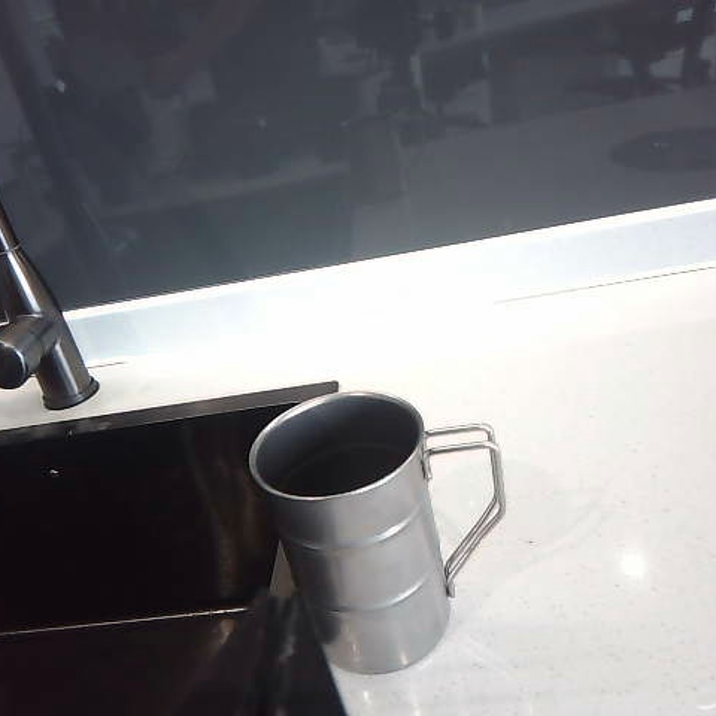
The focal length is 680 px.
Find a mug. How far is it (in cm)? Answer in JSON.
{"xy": [340, 466], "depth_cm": 32.6}
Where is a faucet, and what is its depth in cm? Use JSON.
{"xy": [32, 343], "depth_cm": 54.1}
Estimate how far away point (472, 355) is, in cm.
53.7
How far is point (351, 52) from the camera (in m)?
0.536
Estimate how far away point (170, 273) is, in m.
0.633
